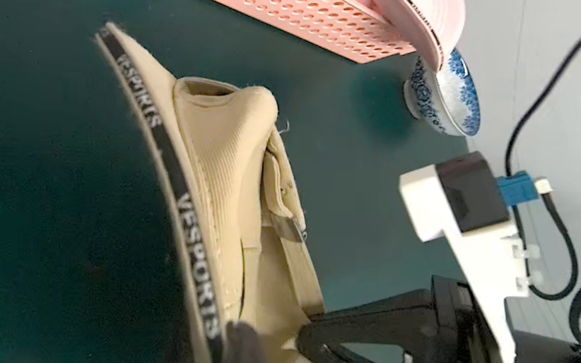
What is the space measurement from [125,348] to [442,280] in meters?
0.18

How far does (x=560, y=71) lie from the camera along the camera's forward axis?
2.394ft

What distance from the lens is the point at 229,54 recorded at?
38.2cm

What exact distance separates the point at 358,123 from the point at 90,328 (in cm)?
34.4

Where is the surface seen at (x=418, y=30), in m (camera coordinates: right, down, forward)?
(0.101, -0.115, 0.388)

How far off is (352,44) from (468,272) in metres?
0.28

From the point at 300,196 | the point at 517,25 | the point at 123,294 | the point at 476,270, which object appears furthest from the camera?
the point at 517,25

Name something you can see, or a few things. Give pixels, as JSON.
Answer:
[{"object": "beige baseball cap", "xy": [232, 169]}, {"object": "black band", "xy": [194, 243]}]

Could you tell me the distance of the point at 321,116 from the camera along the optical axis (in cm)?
47.1

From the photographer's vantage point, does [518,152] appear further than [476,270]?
Yes

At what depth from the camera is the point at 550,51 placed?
0.74 m

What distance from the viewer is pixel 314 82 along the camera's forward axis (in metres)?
0.47

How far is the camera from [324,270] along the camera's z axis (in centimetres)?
43.3

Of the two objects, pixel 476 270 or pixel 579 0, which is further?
pixel 579 0

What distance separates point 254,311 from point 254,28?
8.96 inches

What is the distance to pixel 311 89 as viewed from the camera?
1.528ft

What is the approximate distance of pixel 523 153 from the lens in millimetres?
765

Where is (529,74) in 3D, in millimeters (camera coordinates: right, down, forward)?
(347, -156, 756)
